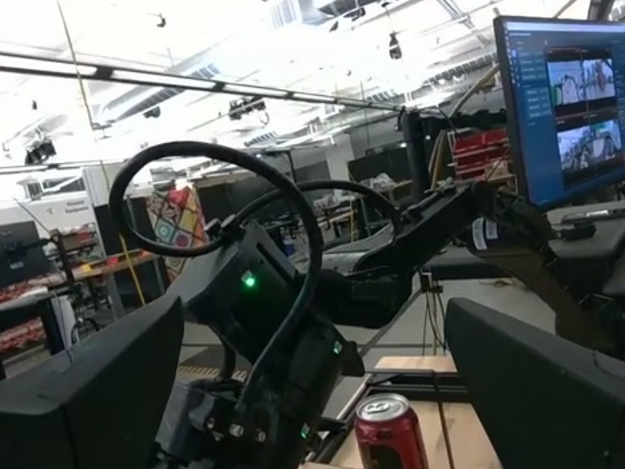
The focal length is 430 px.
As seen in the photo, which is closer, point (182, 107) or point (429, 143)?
point (429, 143)

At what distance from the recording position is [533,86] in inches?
38.80

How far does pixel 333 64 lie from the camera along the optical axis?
17.290 ft

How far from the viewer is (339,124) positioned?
577.1cm

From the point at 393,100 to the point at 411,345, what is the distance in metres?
3.550

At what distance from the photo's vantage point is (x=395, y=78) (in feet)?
17.608

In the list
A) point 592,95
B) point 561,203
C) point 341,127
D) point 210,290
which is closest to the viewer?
point 210,290

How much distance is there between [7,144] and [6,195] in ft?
1.861

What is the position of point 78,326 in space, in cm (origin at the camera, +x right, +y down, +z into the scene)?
(-174.9, 68.7, 306.6)

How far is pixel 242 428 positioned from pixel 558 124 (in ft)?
3.556

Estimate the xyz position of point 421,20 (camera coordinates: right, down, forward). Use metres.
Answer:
(1.225, -2.436, 5.047)

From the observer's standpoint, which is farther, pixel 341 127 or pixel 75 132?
pixel 341 127

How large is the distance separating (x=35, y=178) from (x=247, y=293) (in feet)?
18.249

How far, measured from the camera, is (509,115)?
950mm

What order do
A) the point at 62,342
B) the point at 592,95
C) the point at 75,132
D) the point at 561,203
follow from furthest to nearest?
the point at 75,132 → the point at 62,342 → the point at 592,95 → the point at 561,203

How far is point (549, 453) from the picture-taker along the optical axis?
0.247 feet

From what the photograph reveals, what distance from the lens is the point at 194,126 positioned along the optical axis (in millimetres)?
5467

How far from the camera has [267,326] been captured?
0.881ft

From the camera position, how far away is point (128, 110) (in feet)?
16.912

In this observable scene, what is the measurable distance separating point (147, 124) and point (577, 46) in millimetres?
5054

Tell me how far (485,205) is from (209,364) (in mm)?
3478

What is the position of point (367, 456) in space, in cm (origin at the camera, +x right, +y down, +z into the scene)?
(5.4, 22.0, 43.1)

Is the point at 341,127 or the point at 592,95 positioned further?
the point at 341,127
